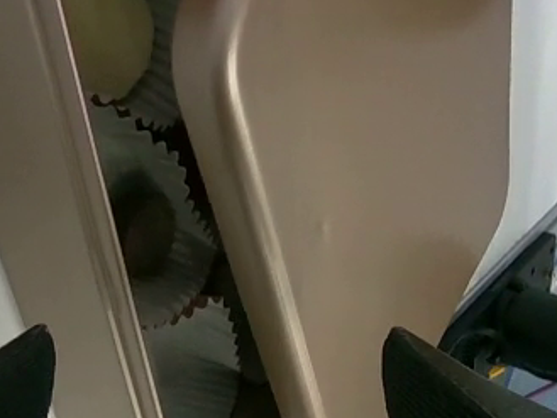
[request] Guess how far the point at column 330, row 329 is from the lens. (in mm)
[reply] roughly 183 mm
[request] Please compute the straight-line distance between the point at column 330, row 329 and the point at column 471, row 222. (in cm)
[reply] roughly 10.7 cm
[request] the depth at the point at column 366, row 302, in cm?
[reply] roughly 19.9 cm
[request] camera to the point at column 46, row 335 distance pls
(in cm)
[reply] roughly 13.6 cm
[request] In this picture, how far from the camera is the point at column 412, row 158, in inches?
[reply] roughly 8.2 in
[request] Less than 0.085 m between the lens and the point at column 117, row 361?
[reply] no
